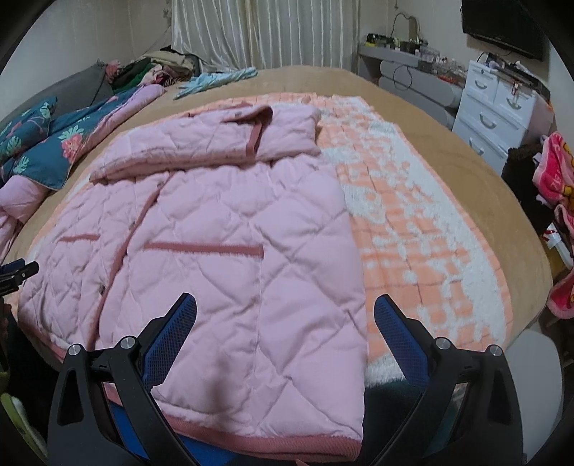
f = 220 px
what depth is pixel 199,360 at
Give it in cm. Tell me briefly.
Relative to the camera, pixel 199,360 sits at a depth of 13.5 centimeters.
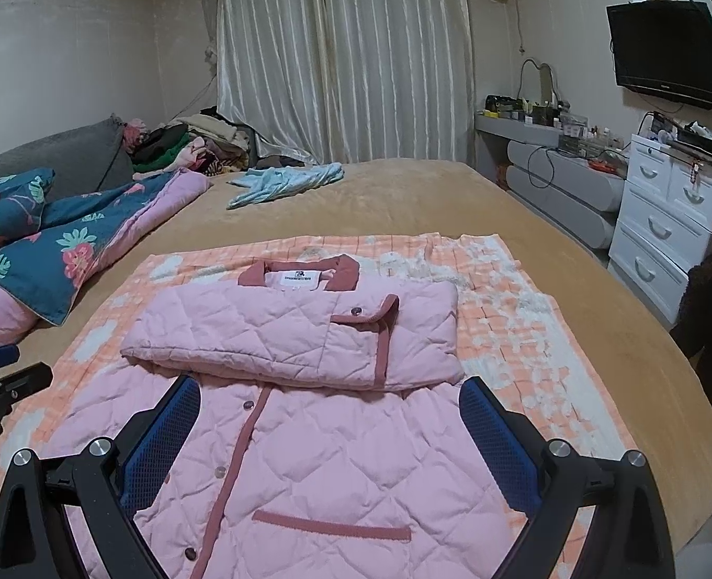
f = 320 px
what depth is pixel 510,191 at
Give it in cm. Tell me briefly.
Relative to the camera, pixel 510,191 sits at a depth of 213.1 centimeters.
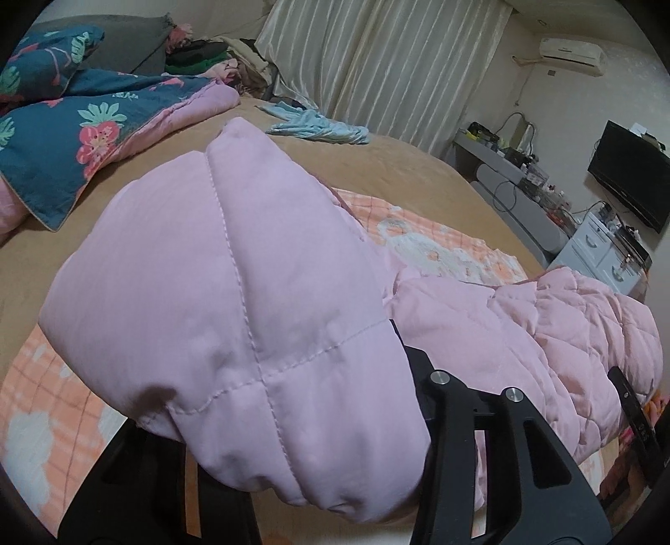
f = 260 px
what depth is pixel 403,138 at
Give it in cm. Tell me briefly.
Relative to the camera, pixel 403,138 sits at a depth of 237.9 centimeters.
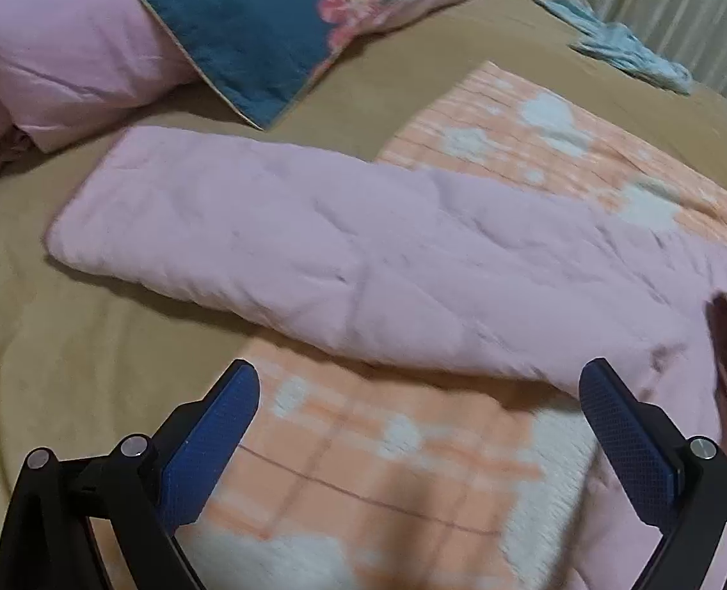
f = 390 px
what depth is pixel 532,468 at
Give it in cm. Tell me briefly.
Relative to the camera, pixel 532,468 sits at a depth of 19.0 centimeters.
